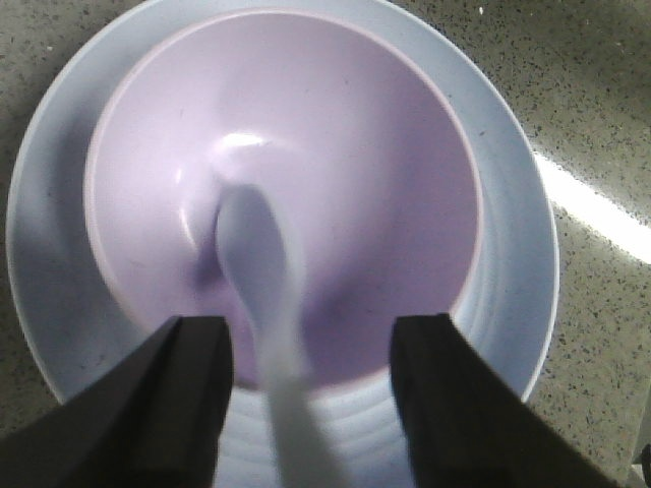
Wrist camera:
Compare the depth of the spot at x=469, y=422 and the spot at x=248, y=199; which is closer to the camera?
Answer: the spot at x=469, y=422
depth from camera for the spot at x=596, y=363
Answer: 10.7 inches
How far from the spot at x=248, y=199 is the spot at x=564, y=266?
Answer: 7.2 inches
